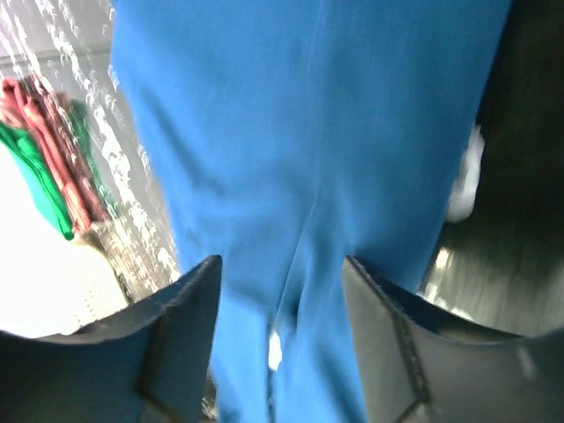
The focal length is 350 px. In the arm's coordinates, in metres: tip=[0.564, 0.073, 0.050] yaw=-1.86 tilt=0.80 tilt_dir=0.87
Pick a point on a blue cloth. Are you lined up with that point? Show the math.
Blue cloth: at (304, 125)
Spot straight below the gripper: (313, 238)
Error right in the image ≈ -0.008 m
Error up in the image ≈ 0.052 m
Image right, in the arm's axes = (cos(yaw), sin(yaw)) = (cos(-1.86), sin(-1.86)) = (-0.285, -0.958)
Image up, in the arm's axes = (-sin(yaw), cos(yaw)) = (0.958, -0.285)
Move = error right · image right + error up · image up = -0.008 · (-0.285, -0.958) + 0.052 · (0.958, -0.285) = (0.052, -0.007) m
Target = tip + move = (0.564, 0.073) + (0.052, -0.007) = (0.616, 0.066) m
Length of the move = √(0.052² + (-0.007)²) = 0.052 m
Lined up (within 0.02 m)? 0.052 ≥ 0.02, so no
